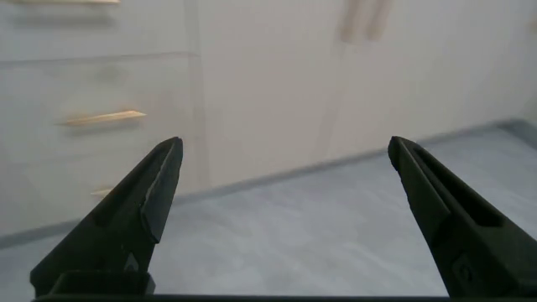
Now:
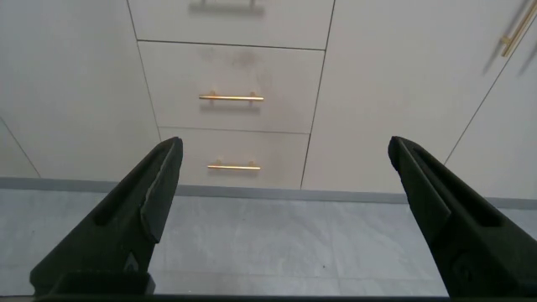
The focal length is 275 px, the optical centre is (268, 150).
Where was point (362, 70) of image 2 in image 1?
[235, 66]
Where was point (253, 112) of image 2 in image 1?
[133, 127]
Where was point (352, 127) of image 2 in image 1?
[239, 119]
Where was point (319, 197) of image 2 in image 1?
[225, 190]
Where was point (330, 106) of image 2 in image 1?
[212, 105]
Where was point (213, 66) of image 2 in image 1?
[67, 87]
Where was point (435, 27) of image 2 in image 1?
[289, 19]
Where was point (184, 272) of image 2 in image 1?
out of view
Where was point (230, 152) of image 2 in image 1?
[118, 172]
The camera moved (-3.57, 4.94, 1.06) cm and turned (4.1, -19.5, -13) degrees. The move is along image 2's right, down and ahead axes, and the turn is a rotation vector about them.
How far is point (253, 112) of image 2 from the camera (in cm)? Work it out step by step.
Match in image 1: (133, 127)
Lens distortion: small
Corrected for the turn = (133, 127) rotated by (-4.1, 19.5, 13) degrees = (241, 131)
Disparity in y = 131 - 112 = 19 px
Pixels from centre = 131 - 150 = -19 px
Depth = (focal length * move down - pixels from centre * move ahead) / disparity = (275 * 4.94 - (-19) * 1.06) / 19 = (1358.5 - (-20.14)) / 19 = 1378.64 / 19 = 72.6 cm
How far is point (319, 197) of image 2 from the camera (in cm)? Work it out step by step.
Match in image 1: (225, 190)
Lens distortion: small
Corrected for the turn = (225, 190) rotated by (-4.1, 19.5, 13) degrees = (308, 210)
Disparity in y = 210 - 197 = 13 px
Pixels from centre = 210 - 150 = 60 px
Depth = (focal length * move down - pixels from centre * move ahead) / disparity = (275 * 4.94 - 60 * 1.06) / 13 = (1358.5 - 63.6) / 13 = 1294.9 / 13 = 99.6 cm
